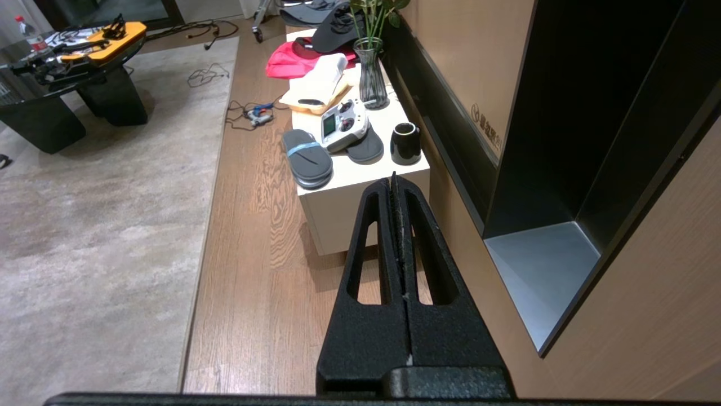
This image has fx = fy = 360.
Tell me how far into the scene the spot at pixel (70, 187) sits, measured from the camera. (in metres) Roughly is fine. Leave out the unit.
1.8
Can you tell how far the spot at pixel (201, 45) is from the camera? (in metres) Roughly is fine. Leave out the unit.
2.8
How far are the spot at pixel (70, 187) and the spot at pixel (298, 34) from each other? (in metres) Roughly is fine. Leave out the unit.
1.3
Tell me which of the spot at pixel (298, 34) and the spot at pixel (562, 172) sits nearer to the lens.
spot at pixel (562, 172)
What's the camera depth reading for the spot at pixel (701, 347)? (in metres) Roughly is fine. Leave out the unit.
0.4
